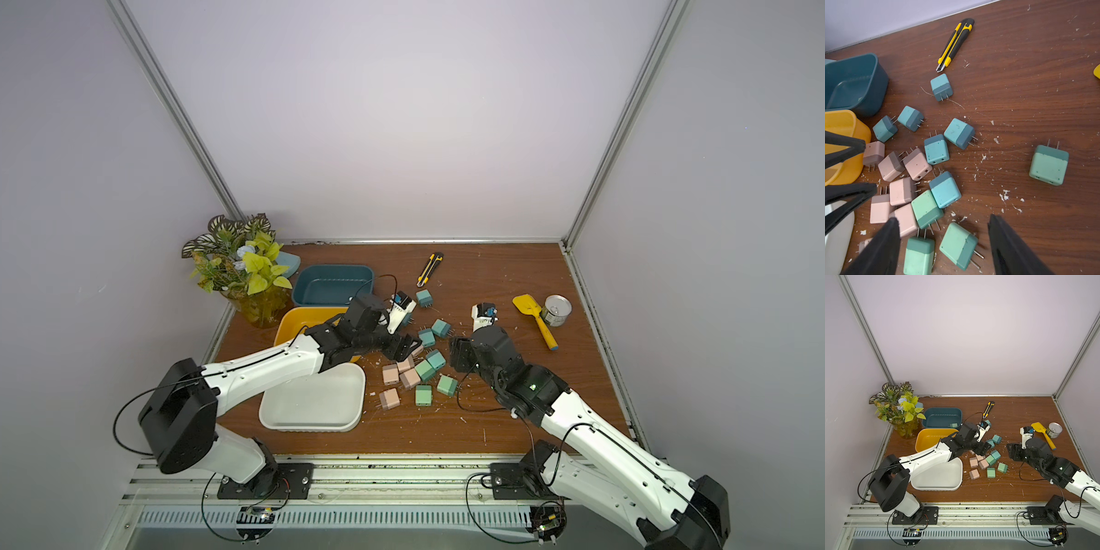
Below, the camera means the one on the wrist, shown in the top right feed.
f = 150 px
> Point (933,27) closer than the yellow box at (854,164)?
No.
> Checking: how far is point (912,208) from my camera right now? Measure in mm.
267mm.
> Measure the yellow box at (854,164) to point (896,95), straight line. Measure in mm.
217mm.
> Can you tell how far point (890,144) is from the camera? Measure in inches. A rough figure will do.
14in.
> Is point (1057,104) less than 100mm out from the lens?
No.
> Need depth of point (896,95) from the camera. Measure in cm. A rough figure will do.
43cm.
